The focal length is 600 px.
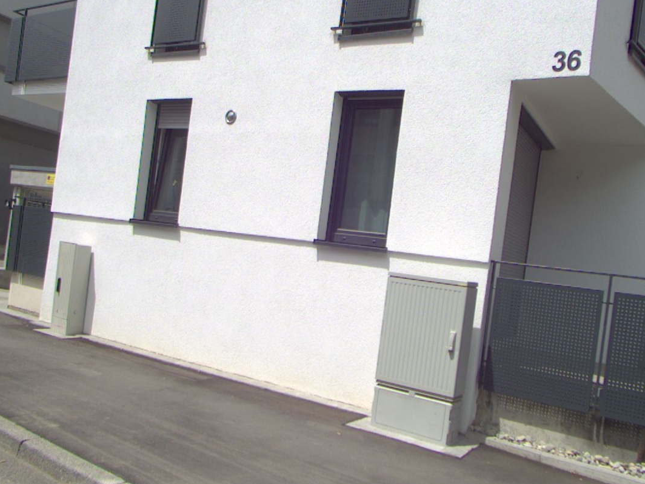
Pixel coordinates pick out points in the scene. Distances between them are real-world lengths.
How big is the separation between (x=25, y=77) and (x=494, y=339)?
8355mm

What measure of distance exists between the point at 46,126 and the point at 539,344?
1608 centimetres

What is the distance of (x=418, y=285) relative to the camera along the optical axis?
5.33 m

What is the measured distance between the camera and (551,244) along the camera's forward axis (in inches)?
302

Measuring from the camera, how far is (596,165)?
7477 millimetres

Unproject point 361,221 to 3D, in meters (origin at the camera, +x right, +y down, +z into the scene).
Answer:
(0.43, -0.21, 6.66)

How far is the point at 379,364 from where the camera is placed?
601 centimetres

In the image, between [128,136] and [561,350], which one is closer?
[561,350]

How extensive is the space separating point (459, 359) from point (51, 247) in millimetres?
6404

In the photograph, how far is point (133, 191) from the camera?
7966mm

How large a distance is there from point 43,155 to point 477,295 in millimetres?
16055

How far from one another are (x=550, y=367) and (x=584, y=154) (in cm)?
341

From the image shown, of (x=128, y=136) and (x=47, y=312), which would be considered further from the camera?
(x=47, y=312)

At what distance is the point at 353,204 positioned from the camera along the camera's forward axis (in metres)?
6.77

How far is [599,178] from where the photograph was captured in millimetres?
7445

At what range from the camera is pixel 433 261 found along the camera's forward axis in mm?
5825

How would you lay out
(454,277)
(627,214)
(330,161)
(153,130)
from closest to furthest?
(454,277) < (330,161) < (627,214) < (153,130)

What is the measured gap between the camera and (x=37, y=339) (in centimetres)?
758

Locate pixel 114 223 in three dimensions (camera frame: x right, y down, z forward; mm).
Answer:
(-2843, -237, 8138)

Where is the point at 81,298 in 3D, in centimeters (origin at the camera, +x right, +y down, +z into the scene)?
(-333, 74, 816)

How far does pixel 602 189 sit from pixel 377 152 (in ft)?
9.65

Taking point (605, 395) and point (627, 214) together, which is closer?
point (605, 395)

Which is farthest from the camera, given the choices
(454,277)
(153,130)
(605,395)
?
(153,130)
